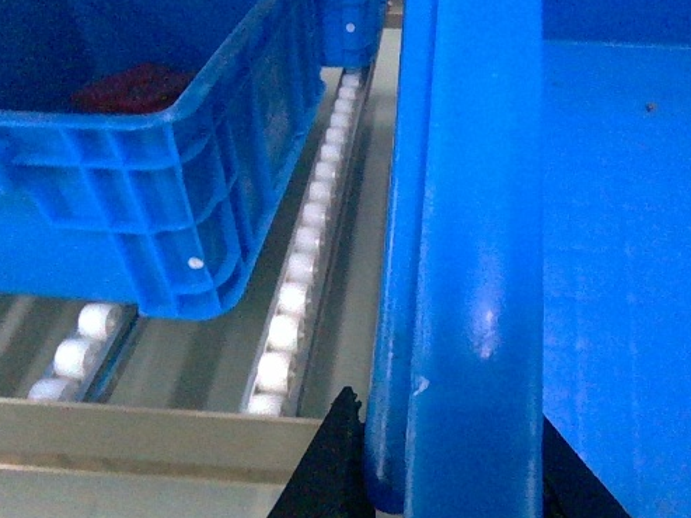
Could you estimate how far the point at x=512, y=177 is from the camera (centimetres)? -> The range from the camera to the point at x=512, y=177 is 7.4 cm.
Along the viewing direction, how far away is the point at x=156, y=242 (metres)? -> Relative to the camera, the point at x=156, y=242 sits at a depth of 0.377 m.
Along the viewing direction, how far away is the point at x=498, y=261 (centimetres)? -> The point at x=498, y=261 has a depth from the camera of 7.1 cm.
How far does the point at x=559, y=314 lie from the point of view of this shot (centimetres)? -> Relative to the camera, the point at x=559, y=314 sits at a depth of 23.0 cm.
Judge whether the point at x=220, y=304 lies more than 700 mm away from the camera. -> Nope.
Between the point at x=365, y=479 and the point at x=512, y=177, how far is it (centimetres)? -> Measured point to point, the point at x=512, y=177 and the point at x=365, y=479 are 4.8 cm apart.
